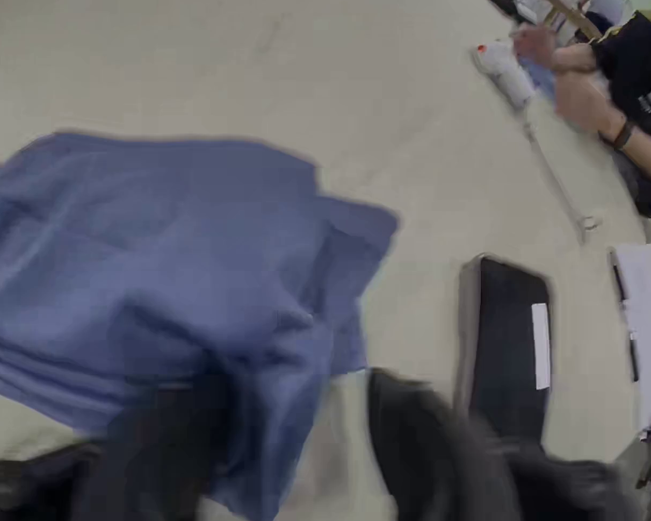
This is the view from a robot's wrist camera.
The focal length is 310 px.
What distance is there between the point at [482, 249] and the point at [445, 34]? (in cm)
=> 34.7 cm
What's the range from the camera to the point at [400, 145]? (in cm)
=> 20.4 cm
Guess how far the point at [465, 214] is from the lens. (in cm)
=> 19.5 cm
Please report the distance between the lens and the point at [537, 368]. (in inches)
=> 6.2 in
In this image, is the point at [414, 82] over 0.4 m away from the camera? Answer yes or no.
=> No
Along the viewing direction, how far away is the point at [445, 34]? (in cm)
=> 33.2 cm
